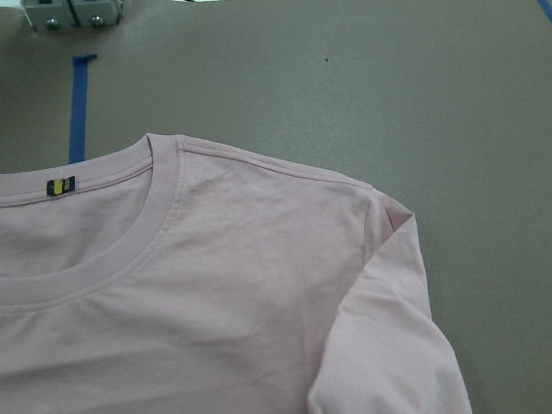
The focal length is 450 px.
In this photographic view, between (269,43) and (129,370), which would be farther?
(269,43)

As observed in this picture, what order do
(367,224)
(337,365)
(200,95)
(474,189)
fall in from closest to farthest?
(337,365) → (367,224) → (474,189) → (200,95)

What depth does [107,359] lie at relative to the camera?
0.790 ft

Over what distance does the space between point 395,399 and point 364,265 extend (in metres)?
0.088

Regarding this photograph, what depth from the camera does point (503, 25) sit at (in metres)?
0.392

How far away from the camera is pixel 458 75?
1.177 feet

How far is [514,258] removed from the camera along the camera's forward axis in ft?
0.936

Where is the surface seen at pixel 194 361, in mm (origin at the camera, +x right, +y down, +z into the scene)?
(-44, 83, 243)

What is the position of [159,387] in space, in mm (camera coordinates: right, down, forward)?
(-61, 94, 236)

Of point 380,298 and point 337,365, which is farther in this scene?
point 380,298

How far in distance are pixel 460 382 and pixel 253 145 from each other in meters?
0.192

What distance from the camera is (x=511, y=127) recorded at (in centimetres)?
33.6

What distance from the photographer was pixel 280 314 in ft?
0.849

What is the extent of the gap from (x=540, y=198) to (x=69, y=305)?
0.309m

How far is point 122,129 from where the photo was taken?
31.3cm

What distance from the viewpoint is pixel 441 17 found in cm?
39.2

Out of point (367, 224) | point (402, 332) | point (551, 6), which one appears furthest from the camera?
point (551, 6)

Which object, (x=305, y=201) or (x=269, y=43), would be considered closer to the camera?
(x=305, y=201)

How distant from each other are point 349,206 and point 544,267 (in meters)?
0.129

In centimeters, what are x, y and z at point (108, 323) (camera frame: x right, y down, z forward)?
(-9.3, 6.4, 25.0)

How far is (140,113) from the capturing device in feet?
1.051

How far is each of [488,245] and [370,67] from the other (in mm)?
164

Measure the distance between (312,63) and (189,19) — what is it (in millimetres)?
108
